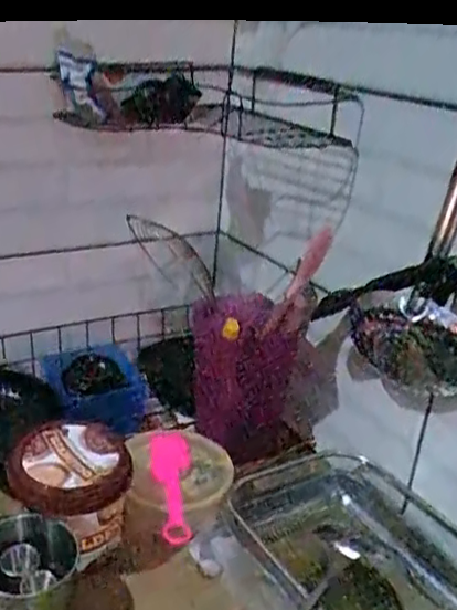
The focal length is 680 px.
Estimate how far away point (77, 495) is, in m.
0.710
